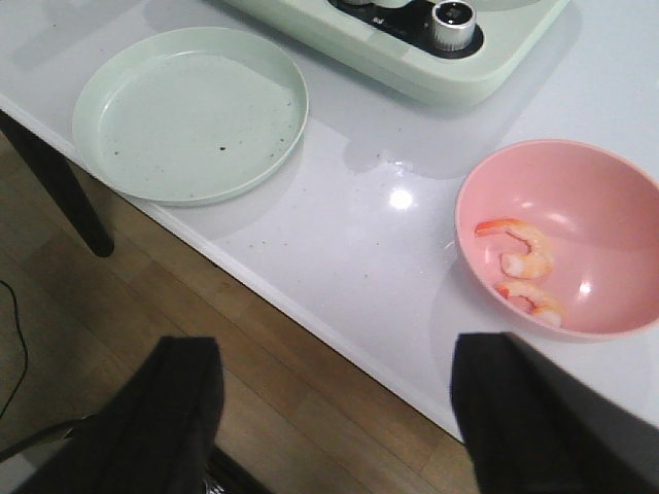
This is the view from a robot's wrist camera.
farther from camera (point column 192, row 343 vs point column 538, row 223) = point column 538, row 223
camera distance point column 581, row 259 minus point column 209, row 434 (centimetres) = 23.8
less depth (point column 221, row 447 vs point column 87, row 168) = point column 87, row 168
